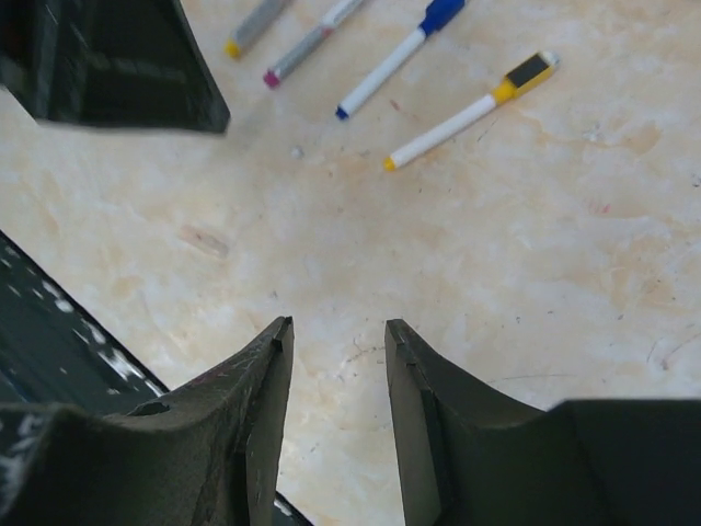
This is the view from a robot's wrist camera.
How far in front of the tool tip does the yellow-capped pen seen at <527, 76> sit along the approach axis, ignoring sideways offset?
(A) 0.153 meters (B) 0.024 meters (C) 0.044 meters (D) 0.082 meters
(A)
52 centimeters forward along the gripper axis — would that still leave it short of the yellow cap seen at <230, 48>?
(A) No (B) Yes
(A)
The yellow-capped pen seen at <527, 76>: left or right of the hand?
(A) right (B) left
(A)
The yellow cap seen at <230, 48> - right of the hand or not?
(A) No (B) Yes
(A)
